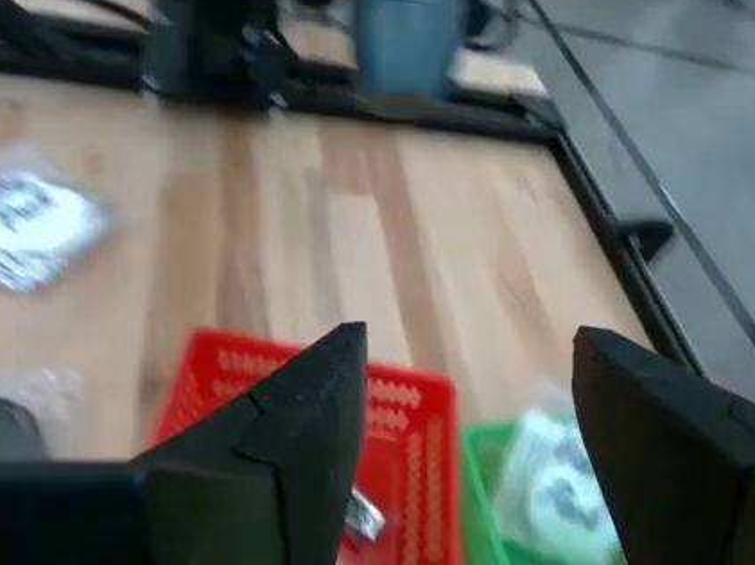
The red basket at (x=411, y=443) left of the gripper? Answer: yes
how far ahead of the gripper tips is the green basket at (x=547, y=485) along its axis
Report lengths in centimetres. A rough figure will do. Answer: Roughly 16 cm ahead of the tips.
sideways offset the green basket at (x=547, y=485) vs gripper
Report lengths in centimetres. A rough figure will do. Answer: Maybe 6 cm right.
How much reach is still needed along the approach axis to get level with the red basket at (x=411, y=443)? Report lengths in centimetres. A rough figure will do. Answer: Around 20 cm to go.
